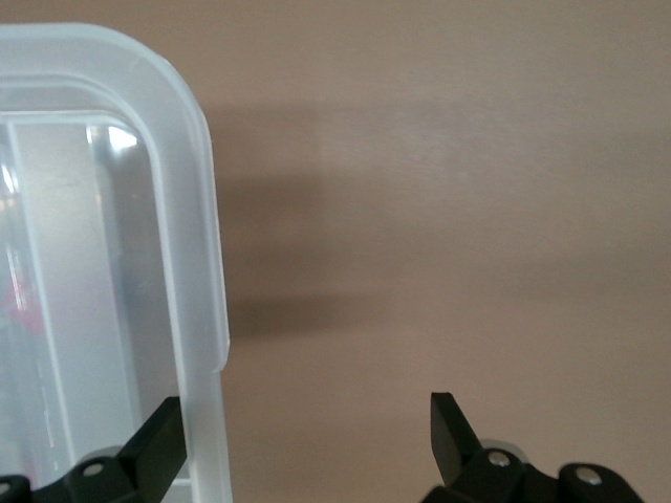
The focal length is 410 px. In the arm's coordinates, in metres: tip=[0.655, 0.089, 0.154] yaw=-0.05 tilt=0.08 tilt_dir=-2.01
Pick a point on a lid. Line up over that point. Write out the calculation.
Lid: pixel (99, 332)
Spot straight below the gripper: (327, 294)
Error right in the image ≈ -0.140 m
Error up in the image ≈ -0.005 m
Image right, in the arm's axes = (cos(yaw), sin(yaw)) = (cos(-0.05), sin(-0.05)) = (0.999, -0.050)
Image up, in the arm's axes = (-sin(yaw), cos(yaw)) = (0.050, 0.999)
Move = error right × image right + error up × image up = -0.140 × (0.999, -0.050) + (-0.005) × (0.050, 0.999) = (-0.140, 0.002) m
New position = tip + move = (0.655, 0.089) + (-0.140, 0.002) = (0.515, 0.091) m
Distance to move = √((-0.140)² + 0.002²) = 0.140 m
Lined up before the move (within 0.02 m)? 0.140 ≥ 0.02, so no
